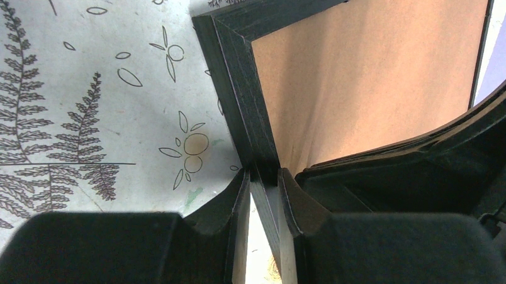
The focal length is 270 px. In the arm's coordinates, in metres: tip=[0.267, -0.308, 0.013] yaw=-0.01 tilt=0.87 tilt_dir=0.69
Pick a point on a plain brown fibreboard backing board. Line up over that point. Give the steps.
Plain brown fibreboard backing board: at (365, 68)
Spot straight below the gripper: (264, 170)
Gap right in the image ≈ 0.097 m
Gap up in the image ≈ 0.048 m
Image right, in the arm's axes = (cos(yaw), sin(yaw)) = (cos(-0.01), sin(-0.01)) = (1.000, -0.010)
Image up, in the arm's axes = (-sin(yaw), cos(yaw)) = (0.010, 1.000)
Move = gap right × image right + gap up × image up = 0.097 × (1.000, -0.010) + 0.048 × (0.010, 1.000) = (0.097, 0.047) m
Goal = tip + move = (0.267, -0.308) + (0.097, 0.047) = (0.364, -0.261) m
Distance to move = √(0.097² + 0.047²) = 0.108 m
Lined up before moving (within 0.02 m)? 0.108 ≥ 0.02, so no
